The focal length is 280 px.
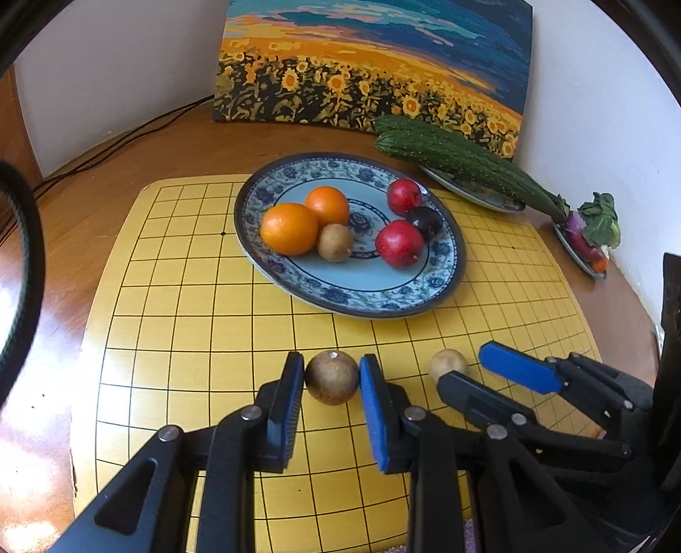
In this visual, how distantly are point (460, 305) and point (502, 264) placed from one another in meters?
0.09

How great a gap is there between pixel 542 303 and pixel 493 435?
21.7 cm

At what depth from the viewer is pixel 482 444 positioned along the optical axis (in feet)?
0.20

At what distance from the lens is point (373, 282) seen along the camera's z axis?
175mm

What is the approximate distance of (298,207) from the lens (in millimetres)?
158

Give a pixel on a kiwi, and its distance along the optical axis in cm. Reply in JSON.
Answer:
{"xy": [332, 377], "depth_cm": 10.8}

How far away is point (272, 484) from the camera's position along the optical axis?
0.318ft

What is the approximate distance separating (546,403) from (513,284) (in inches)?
4.44

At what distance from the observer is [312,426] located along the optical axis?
0.12m

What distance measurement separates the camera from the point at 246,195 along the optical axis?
183 millimetres

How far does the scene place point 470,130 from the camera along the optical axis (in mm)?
355

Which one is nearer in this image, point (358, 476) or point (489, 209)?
point (358, 476)

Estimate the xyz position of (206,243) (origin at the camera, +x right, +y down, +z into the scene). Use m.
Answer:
(-0.093, -0.024, 0.173)

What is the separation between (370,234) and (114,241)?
8.10 inches

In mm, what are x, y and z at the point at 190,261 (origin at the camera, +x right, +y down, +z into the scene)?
(-99, -11, 162)

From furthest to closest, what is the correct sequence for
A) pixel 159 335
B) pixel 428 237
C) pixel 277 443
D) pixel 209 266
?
pixel 428 237 > pixel 209 266 > pixel 159 335 > pixel 277 443

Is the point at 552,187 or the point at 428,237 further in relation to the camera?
the point at 552,187

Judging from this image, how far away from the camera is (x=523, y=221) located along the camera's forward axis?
30.0 cm

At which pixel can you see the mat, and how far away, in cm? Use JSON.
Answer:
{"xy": [171, 325], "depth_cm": 13.3}
